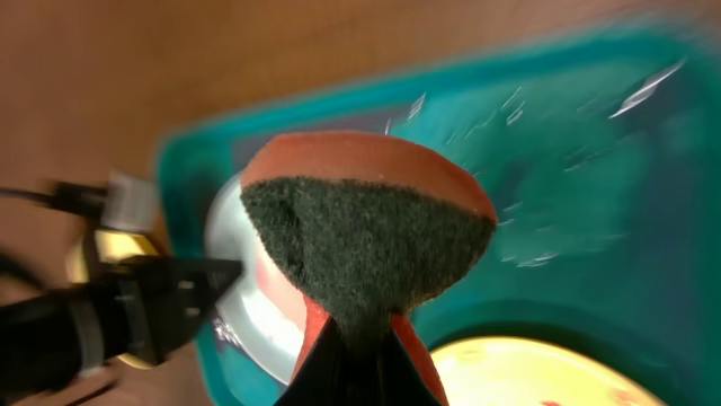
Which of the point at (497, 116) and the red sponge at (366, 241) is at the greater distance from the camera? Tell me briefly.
My answer is the point at (497, 116).

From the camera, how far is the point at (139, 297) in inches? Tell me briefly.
The point at (139, 297) sits about 9.5 in away.

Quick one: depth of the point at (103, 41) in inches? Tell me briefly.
The depth is 15.2 in.

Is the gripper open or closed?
The gripper is closed on an object.

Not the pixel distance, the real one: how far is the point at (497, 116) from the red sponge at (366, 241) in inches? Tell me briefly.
I get 6.8 in.

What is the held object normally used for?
Cleaning, such as washing dishes

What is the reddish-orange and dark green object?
A sponge

